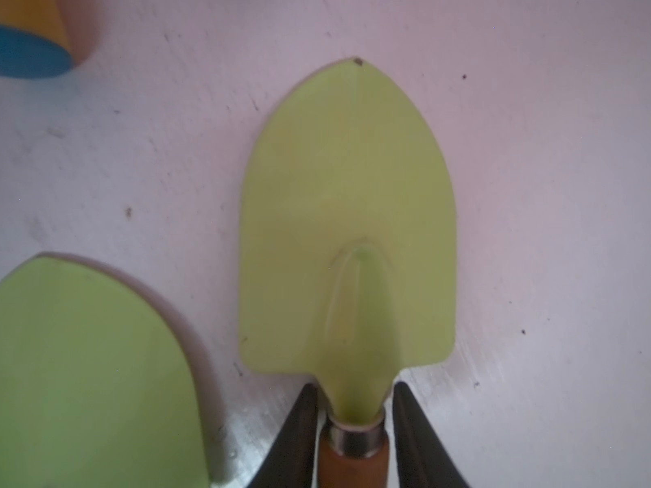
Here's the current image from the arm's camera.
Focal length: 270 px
The in-plane displacement between the gripper axis and the shovel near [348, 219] amounts to 0.2 cm left and 5.4 cm up.
Along the tool axis, the shovel sits beyond the tool tip by 2.1 cm.
